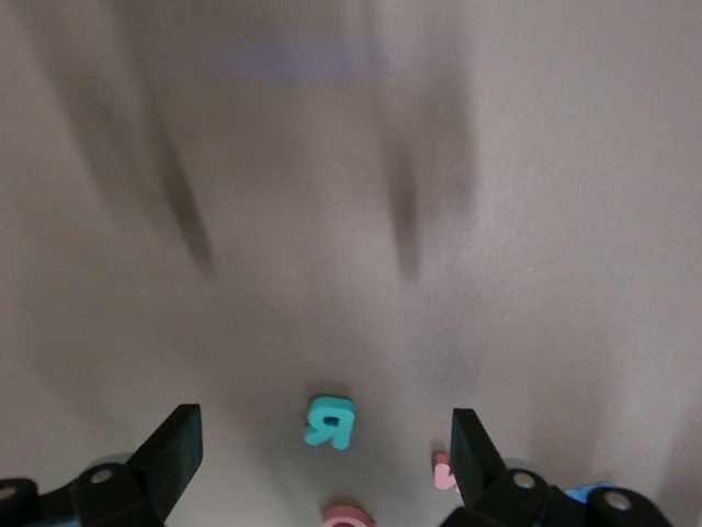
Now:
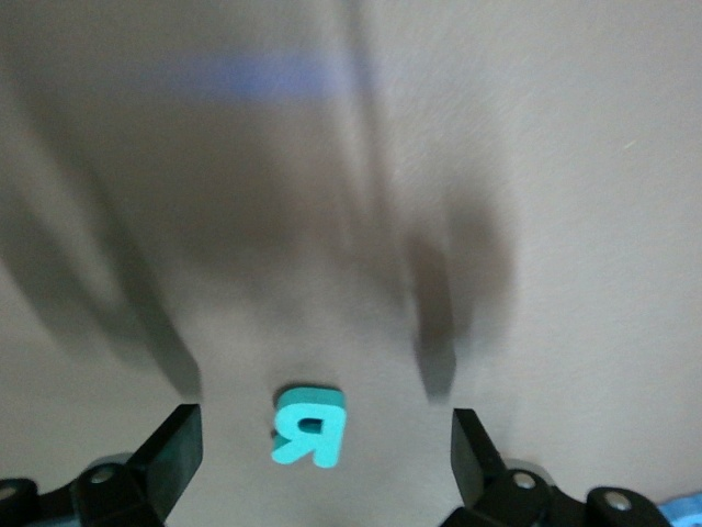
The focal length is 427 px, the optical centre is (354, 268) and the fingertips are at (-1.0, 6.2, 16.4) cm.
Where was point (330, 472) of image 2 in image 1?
[344, 452]
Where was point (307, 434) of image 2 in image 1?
[328, 426]
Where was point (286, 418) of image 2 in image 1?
[315, 416]
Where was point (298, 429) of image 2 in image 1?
[323, 423]
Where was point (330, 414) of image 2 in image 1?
[344, 415]
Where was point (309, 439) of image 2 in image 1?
[330, 430]
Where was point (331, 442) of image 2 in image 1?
[345, 432]
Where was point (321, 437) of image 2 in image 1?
[338, 429]
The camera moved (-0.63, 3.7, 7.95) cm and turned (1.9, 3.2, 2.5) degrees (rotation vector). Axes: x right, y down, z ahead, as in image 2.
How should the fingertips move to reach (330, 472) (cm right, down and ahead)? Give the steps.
Match in image 1: (344, 452)
Lens distortion: small
Without the rotation = (344, 452) rotated by (-1.9, -3.2, -2.5) degrees = (328, 470)
Disparity in x = 328 - 330 = -2 px, too small to triangulate
Depth by eye: about 17.8 cm
Right of the camera = (x - centre x) * depth / focal length = (330 - 354) * 17.8 / 427 = -1.0 cm
Down from the camera = (y - centre y) * depth / focal length = (472 - 268) * 17.8 / 427 = 8.5 cm
Offset = (right, down, depth) - fingertips = (-1.0, 8.5, 17.8) - (-1.0, 6.2, 16.4) = (0.0, 2.3, 1.4) cm
Would closing now pinch that exact spot? no
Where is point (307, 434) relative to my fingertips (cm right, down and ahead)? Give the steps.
Match in image 1: (328, 426)
Lens distortion: small
Without the rotation = (328, 426) rotated by (-1.9, -3.2, -2.5) degrees = (311, 445)
Disparity in y = 445 - 434 = 11 px
Pixels from centre = 445 - 268 = 177 px
Depth = (focal length * move down - pixels from centre * move ahead) / disparity = (427 * 3.7 - 177 * 7.95) / 11 = (1579.9 - 1407.15) / 11 = 172.75 / 11 = 15.7 cm
Right of the camera = (x - centre x) * depth / focal length = (307 - 354) * 15.7 / 427 = -1.7 cm
Down from the camera = (y - centre y) * depth / focal length = (434 - 268) * 15.7 / 427 = 6.1 cm
Offset = (right, down, depth) - fingertips = (-1.7, 6.1, 15.7) - (-1.0, 6.2, 16.4) = (-0.7, -0.1, -0.7) cm
Would closing now pinch that exact spot? yes
